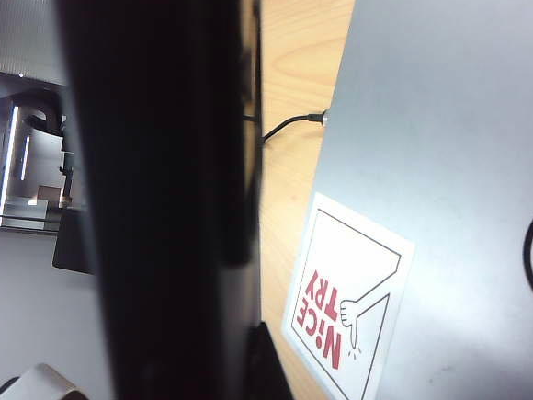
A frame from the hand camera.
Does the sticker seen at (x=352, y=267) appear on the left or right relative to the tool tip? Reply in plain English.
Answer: Compared with the jaws, the sticker seen at (x=352, y=267) is off to the right.
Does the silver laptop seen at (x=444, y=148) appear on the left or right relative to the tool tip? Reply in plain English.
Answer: Compared with the jaws, the silver laptop seen at (x=444, y=148) is off to the right.
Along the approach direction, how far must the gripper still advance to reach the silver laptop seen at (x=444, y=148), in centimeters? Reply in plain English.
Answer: The approach depth from the fingertips to the silver laptop seen at (x=444, y=148) is about 8.8 centimeters.
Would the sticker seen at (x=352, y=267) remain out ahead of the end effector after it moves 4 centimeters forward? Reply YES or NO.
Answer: YES.
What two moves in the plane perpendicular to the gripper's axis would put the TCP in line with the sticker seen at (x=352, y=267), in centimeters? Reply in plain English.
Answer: To line the gripper up with the sticker seen at (x=352, y=267) in its own frame, it should move 4.5 centimeters right and 6.6 centimeters down.
